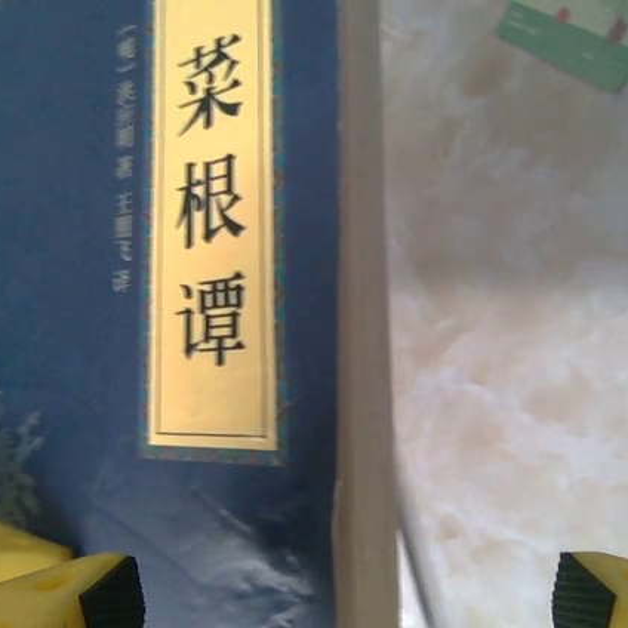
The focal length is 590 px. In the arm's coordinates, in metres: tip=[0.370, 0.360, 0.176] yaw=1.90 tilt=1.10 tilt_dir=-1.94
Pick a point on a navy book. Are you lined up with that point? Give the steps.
Navy book: at (129, 185)
Spot straight below the gripper: (349, 582)
Offset right in the picture ≈ -0.036 m
Offset up in the picture ≈ 0.075 m
Picture right, in the arm's axes = (cos(yaw), sin(yaw)) = (cos(1.90), sin(1.90)) = (-0.323, 0.946)
Picture up, in the arm's axes = (-sin(yaw), cos(yaw)) = (-0.946, -0.323)
Move = offset right × picture right + offset up × picture up = -0.036 × (-0.323, 0.946) + 0.075 × (-0.946, -0.323) = (-0.059, -0.058) m
New position = tip + move = (0.370, 0.360) + (-0.059, -0.058) = (0.311, 0.302) m
Length of the move = √((-0.059)² + (-0.058)²) = 0.083 m
Lined up (within 0.02 m)? 0.083 ≥ 0.02, so no
